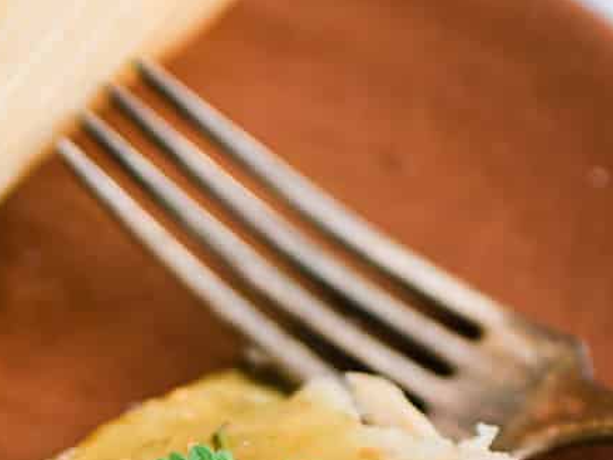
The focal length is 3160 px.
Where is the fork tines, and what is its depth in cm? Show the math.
Position in the image: (274, 243)
Edges: (86, 116), (457, 364)
Span in pixels = √((457 - 86)² + (364 - 116)²) = 446 px
True span ≈ 5.8 cm
Distance = focal length · true span / span in pixels = 3160 · 5.8 / 446 = 41.1 cm
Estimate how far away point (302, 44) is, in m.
0.442
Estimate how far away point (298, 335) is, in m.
0.410
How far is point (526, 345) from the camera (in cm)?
40.3
